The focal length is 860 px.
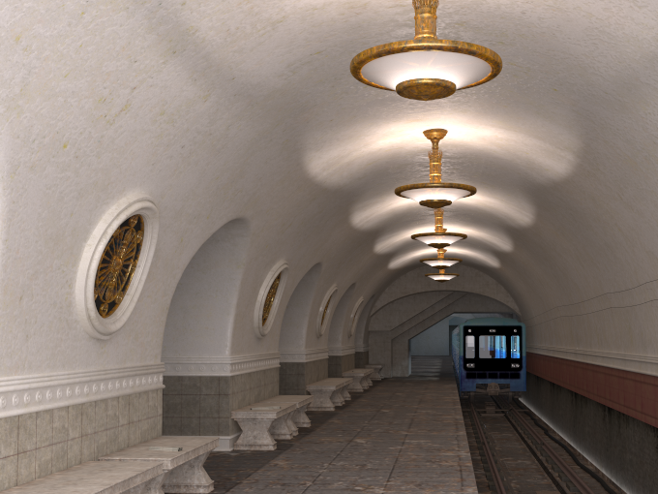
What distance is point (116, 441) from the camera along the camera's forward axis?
293 inches

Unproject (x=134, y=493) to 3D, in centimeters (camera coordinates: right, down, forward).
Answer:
(-149, 188, 657)

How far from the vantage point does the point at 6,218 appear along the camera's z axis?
5336 millimetres

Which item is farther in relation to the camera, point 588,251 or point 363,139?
point 588,251

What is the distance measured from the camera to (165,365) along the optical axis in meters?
11.4

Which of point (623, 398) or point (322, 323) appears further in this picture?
point (322, 323)

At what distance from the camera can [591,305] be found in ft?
49.7

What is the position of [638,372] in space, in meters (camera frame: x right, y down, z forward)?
(4.39, 1.78, 11.90)

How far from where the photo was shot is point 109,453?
727 centimetres

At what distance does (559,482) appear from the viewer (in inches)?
571

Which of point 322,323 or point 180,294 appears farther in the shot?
point 322,323

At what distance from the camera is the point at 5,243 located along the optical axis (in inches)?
213

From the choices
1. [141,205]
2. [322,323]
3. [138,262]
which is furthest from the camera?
[322,323]

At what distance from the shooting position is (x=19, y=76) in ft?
15.7

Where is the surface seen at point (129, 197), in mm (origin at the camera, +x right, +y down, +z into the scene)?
(-1557, -386, 6830)

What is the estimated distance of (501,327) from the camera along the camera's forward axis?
27622 mm

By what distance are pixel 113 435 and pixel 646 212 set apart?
19.7 feet

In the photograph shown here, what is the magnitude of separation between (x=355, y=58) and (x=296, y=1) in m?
0.87

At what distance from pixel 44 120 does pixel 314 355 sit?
1368 cm

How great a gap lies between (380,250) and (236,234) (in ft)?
33.8

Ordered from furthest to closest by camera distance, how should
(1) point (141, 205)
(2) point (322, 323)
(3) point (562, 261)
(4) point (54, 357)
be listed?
1. (2) point (322, 323)
2. (3) point (562, 261)
3. (1) point (141, 205)
4. (4) point (54, 357)

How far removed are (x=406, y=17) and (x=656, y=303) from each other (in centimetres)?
573

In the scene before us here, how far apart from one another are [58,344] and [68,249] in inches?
28.0
